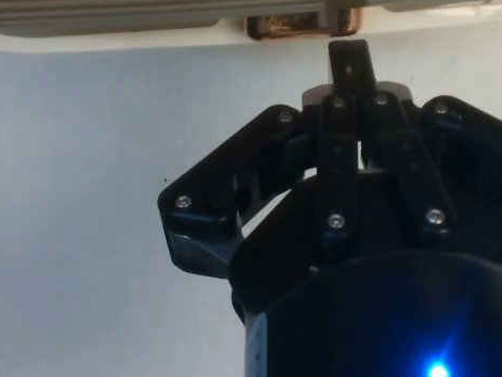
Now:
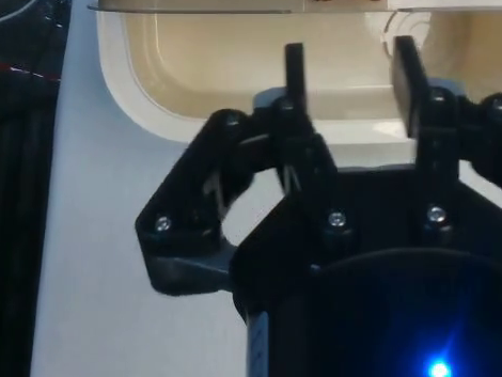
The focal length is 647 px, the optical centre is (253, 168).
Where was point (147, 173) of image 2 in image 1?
[38, 100]
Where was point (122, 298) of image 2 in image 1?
[37, 285]
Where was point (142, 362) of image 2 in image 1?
[83, 366]
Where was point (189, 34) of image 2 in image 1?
out of view
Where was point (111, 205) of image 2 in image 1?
out of view
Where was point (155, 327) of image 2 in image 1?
[92, 320]
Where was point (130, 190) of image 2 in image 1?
[17, 129]
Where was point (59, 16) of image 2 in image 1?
out of view
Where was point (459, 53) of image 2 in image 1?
out of view
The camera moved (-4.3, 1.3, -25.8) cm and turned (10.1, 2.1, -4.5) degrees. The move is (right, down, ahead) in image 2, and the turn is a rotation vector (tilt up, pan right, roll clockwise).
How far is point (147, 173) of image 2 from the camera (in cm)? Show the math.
In image 1: (38, 100)
Lens distortion: small
Without the rotation = (38, 100) rotated by (-10.1, -2.1, 4.5) degrees = (14, 196)
Parallax in x = 14 - 147 = -133 px
Pixels from centre = 14 - 253 = -239 px
Depth = (focal length · move right - pixels from centre · move ahead) / parallax = (647 · (-4.3) - (-239) · (-25.8)) / (-133) = (-2782.1 - 6166.2) / (-133) = -8948.3 / (-133) = 67.3 cm
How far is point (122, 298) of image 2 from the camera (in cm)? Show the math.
In image 1: (37, 285)
Lens distortion: small
Without the rotation = (37, 285) rotated by (-10.1, -2.1, 4.5) degrees = (-14, 391)
Parallax in x = -14 - 122 = -136 px
Pixels from centre = -14 - 253 = -267 px
Depth = (focal length · move right - pixels from centre · move ahead) / parallax = (647 · (-4.3) - (-267) · (-25.8)) / (-136) = (-2782.1 - 6888.6) / (-136) = -9670.7 / (-136) = 71.1 cm
